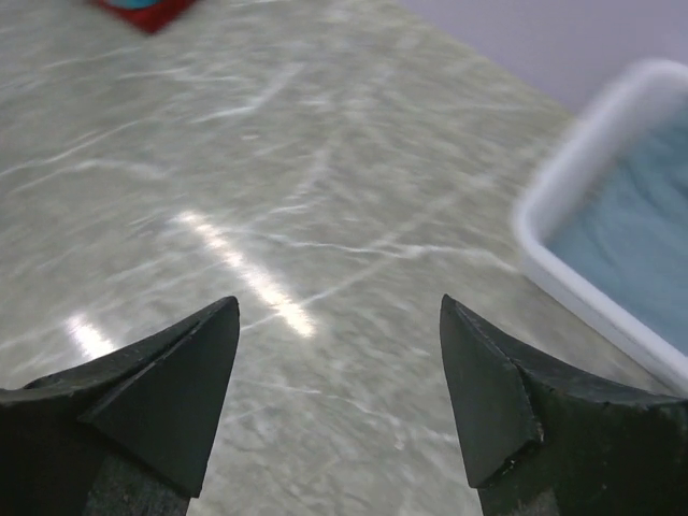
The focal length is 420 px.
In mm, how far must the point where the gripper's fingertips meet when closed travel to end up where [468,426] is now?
58

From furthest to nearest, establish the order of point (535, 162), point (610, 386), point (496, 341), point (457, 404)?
1. point (535, 162)
2. point (457, 404)
3. point (496, 341)
4. point (610, 386)

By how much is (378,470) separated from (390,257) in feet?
0.648

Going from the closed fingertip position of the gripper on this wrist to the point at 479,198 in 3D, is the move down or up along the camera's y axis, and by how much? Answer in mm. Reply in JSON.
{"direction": "up", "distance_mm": 81}

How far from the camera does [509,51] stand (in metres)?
0.515

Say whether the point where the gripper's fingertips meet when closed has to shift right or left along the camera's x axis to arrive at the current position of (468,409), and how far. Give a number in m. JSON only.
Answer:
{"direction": "right", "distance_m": 0.036}

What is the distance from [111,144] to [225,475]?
382mm

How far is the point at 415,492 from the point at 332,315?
6.68 inches

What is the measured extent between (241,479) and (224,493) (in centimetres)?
1.7

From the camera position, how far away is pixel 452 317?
131 mm

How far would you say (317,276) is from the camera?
0.427 metres

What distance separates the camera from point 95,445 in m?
0.068

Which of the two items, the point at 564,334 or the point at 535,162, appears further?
the point at 535,162

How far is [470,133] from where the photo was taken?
1.623ft

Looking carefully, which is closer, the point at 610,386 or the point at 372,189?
the point at 610,386

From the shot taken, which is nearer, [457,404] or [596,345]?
[457,404]

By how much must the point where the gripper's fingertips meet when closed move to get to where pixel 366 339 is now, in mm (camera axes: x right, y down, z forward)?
(18, 61, 254)

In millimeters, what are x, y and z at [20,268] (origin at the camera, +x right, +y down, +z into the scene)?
(-340, 13, 429)

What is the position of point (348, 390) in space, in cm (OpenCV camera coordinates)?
(-0.3, 12.3, 38.5)

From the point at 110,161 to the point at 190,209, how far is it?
119 mm

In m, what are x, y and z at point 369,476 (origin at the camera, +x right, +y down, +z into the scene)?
(0.014, 0.188, 0.359)

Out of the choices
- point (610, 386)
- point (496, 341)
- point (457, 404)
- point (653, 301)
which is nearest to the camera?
point (610, 386)

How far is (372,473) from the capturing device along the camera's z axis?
36.0 cm

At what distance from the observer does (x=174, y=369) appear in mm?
97

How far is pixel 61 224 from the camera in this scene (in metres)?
0.448

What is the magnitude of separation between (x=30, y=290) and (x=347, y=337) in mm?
321

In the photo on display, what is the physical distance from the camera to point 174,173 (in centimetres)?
47.2
